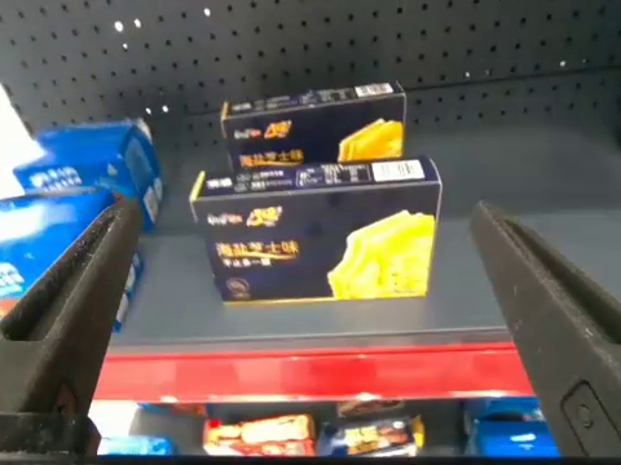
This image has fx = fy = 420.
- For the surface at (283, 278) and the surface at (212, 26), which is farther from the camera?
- the surface at (212, 26)
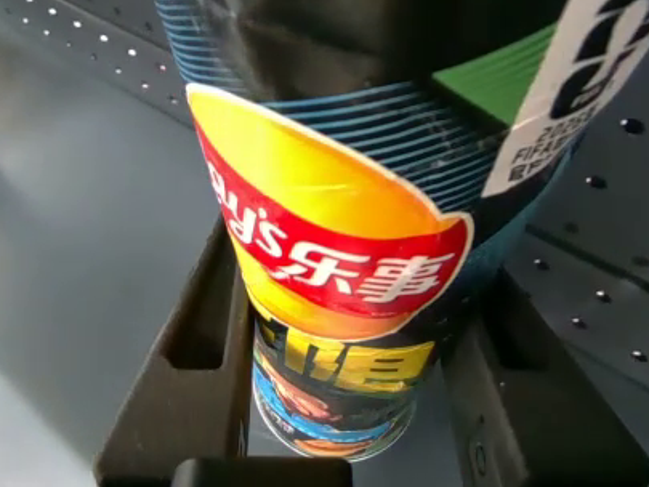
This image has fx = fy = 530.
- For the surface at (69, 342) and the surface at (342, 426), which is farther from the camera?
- the surface at (69, 342)
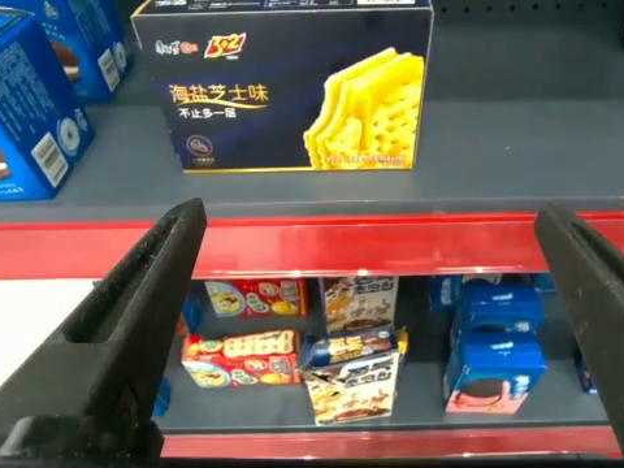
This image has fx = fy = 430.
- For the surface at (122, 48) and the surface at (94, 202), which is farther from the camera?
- the surface at (122, 48)
